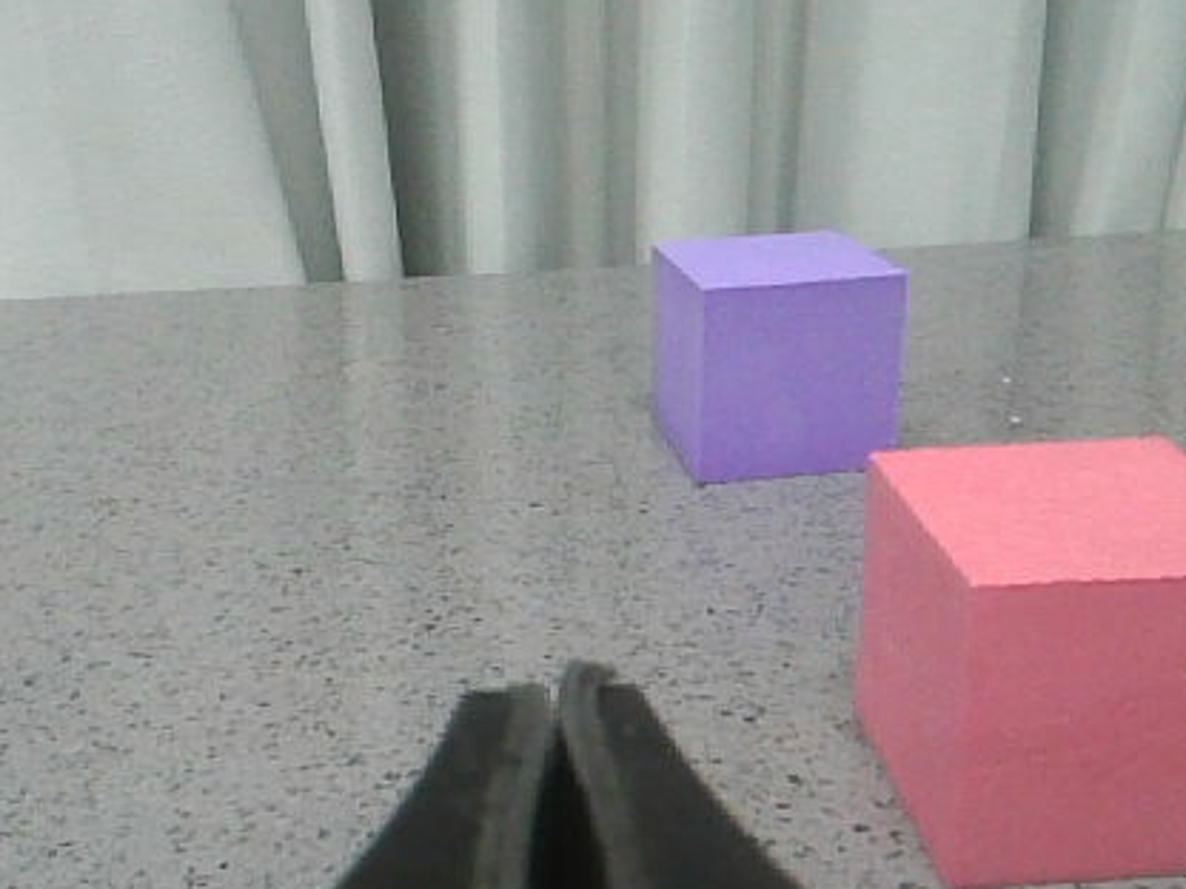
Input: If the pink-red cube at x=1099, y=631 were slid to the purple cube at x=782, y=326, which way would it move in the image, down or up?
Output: up
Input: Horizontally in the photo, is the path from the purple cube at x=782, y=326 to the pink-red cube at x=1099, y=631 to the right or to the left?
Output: right
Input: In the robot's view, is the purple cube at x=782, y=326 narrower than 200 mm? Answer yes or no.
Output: yes
